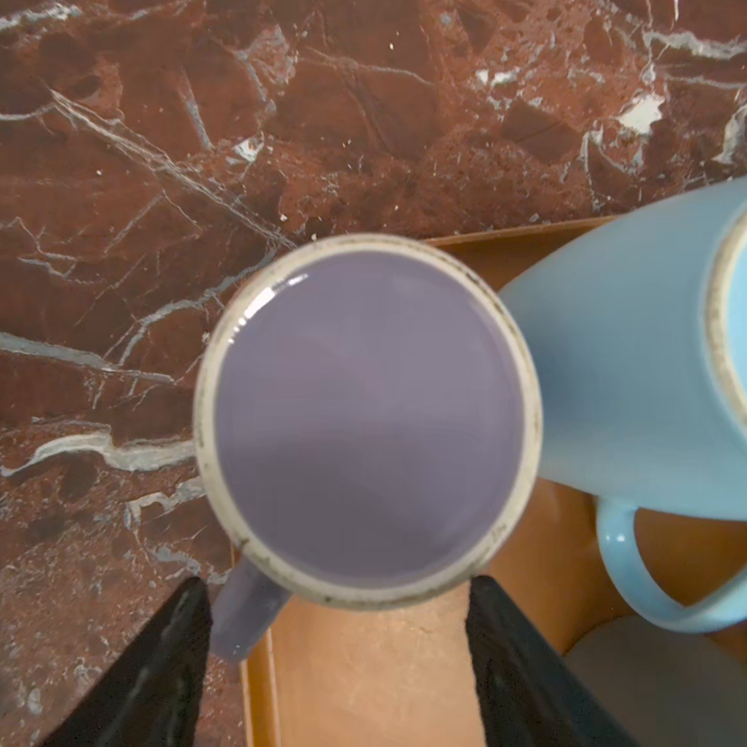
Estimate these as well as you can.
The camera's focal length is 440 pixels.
1. Someone faces the lens and wants the lilac ceramic mug located at (368, 408). Starting from the blue mug located at (746, 331), which way should they reach, their right or left?
right
2. A mislabeled point sits on the blue mug located at (746, 331) although it was supposed to mark the lilac ceramic mug located at (368, 408). Is the mistake an offset to the left or right?
right
